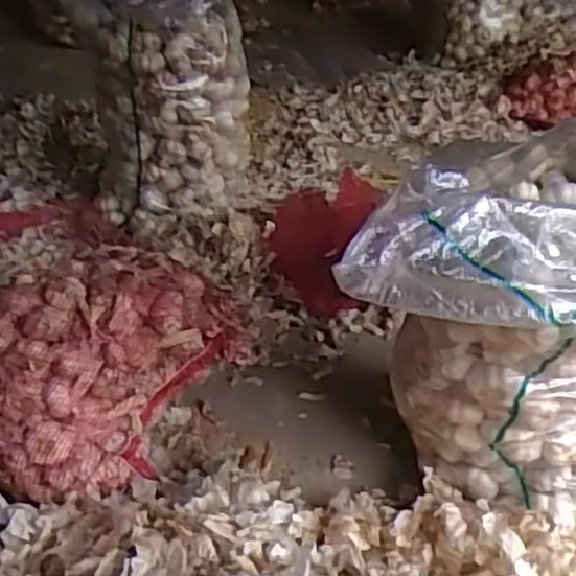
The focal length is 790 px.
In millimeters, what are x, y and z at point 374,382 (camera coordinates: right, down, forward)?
(132, 143, 1191)

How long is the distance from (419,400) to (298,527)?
0.692 feet

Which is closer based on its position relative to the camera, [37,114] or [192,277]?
[192,277]

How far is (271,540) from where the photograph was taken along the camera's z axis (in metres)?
0.925

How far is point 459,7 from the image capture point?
7.082 feet

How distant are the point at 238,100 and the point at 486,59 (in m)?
1.000

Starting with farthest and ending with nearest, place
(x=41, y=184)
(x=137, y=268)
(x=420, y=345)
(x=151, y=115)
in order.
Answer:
(x=41, y=184)
(x=151, y=115)
(x=137, y=268)
(x=420, y=345)

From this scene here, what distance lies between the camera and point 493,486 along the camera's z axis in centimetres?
95.5

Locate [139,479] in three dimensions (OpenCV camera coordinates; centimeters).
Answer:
(-18.8, 24.2, 99.7)

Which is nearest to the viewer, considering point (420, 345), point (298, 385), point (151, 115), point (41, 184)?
point (420, 345)

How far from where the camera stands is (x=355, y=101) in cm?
200.3

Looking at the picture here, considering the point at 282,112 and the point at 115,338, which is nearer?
the point at 115,338

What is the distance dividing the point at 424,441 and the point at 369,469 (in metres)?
0.099

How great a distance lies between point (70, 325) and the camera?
94.8cm

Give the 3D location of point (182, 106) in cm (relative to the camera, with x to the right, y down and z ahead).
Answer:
(-17.6, -30.4, 132.2)

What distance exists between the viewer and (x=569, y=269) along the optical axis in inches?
28.41

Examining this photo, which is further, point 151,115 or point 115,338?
point 151,115

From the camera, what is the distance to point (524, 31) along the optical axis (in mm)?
2207

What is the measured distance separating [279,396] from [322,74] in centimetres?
123.3

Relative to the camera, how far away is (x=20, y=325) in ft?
3.130

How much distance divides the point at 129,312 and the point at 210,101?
0.520 metres

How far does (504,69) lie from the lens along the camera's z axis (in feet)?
6.832

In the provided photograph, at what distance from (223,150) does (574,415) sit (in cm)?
80.6
